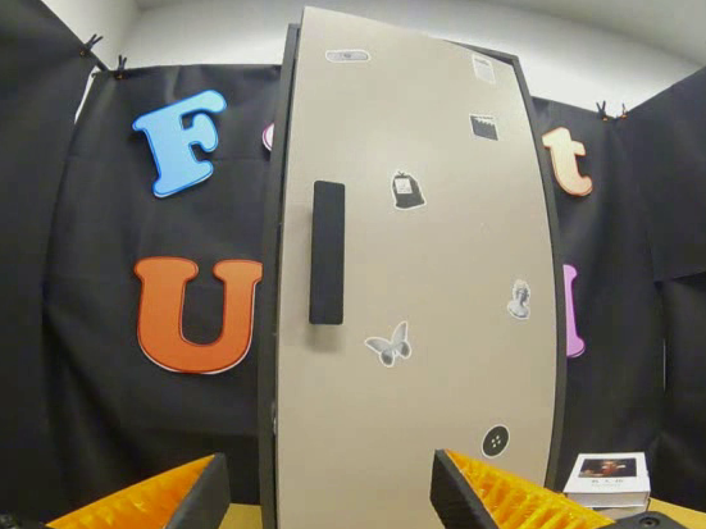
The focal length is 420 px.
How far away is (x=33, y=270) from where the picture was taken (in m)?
0.71

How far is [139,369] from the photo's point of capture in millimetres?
772

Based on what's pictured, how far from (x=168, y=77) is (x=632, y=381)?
163.5 cm

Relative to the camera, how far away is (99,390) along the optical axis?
746 mm

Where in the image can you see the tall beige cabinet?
[409,325]

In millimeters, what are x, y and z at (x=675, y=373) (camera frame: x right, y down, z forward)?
(927, 341, 867)

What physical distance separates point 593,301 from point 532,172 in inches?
26.54

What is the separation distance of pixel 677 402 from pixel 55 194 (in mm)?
1765

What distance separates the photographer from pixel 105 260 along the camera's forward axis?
81.0cm

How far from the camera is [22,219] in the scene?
67.3 centimetres

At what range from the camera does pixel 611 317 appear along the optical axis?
970mm

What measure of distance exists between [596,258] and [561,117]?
1.716 feet

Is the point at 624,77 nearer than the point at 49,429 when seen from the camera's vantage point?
No

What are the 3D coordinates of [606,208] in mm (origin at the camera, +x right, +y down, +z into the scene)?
(760, -197, 1053)

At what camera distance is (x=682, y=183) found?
88.3cm

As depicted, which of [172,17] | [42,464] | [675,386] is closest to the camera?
[42,464]

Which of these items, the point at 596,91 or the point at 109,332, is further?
the point at 596,91

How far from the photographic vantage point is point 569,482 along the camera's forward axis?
0.56 m

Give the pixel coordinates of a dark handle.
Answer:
(327, 251)
